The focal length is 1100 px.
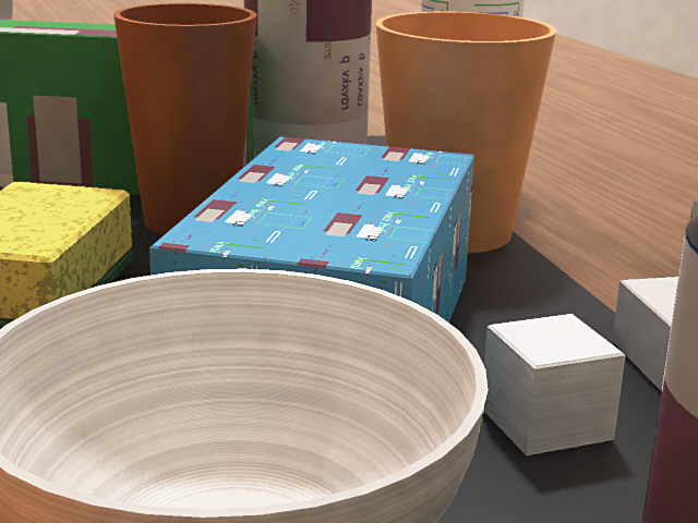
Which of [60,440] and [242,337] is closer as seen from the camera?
[60,440]

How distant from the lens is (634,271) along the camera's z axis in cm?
55.1

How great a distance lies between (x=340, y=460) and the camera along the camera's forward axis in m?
0.355

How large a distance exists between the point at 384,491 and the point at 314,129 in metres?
0.413

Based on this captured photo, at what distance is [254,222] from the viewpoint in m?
0.413

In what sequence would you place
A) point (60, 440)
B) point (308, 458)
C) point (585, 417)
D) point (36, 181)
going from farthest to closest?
point (36, 181) → point (585, 417) → point (308, 458) → point (60, 440)

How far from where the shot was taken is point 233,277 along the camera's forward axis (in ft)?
1.211

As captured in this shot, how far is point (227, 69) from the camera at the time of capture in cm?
54.5

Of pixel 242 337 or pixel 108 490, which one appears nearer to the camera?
pixel 108 490

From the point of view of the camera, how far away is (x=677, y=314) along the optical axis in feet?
0.843

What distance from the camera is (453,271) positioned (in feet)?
1.570

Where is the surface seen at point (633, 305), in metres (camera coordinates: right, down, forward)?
(0.116, 0.018, 0.450)

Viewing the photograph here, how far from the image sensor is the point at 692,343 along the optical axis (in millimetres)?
249

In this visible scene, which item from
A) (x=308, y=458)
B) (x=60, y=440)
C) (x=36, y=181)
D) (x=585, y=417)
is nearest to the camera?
(x=60, y=440)

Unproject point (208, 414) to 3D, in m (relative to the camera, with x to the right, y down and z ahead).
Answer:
(-0.047, 0.051, 0.368)

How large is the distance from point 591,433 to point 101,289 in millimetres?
177

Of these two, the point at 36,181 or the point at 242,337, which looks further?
the point at 36,181

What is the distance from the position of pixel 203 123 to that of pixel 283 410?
22.2 cm

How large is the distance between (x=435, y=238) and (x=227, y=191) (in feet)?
0.299

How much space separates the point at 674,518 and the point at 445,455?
5.6 cm

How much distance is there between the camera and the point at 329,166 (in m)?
0.484

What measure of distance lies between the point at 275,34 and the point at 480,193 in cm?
16.3

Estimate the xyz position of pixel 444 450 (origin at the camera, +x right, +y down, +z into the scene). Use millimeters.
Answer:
(23, 46, 267)
